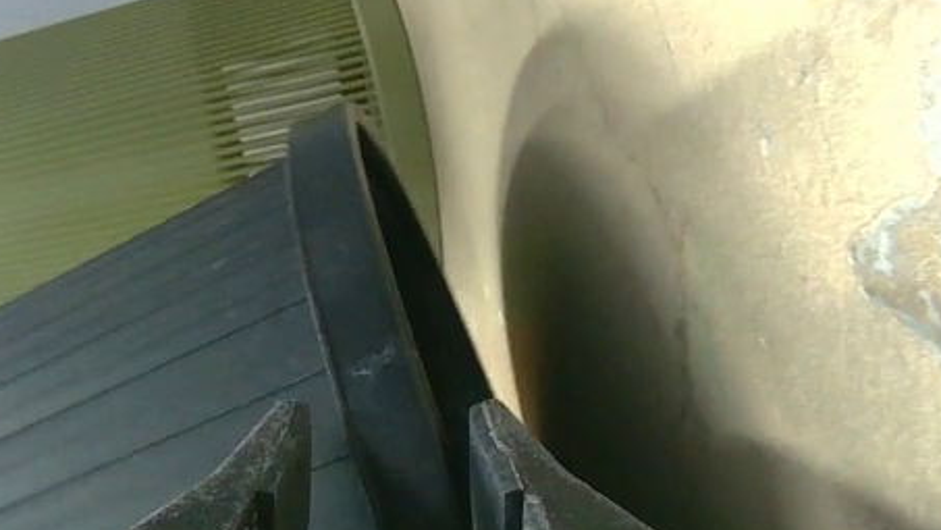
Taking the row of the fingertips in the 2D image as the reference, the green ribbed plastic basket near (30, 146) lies above it.
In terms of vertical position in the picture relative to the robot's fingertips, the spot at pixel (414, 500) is further down.
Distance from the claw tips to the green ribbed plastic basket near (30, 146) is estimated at 14.1 in.
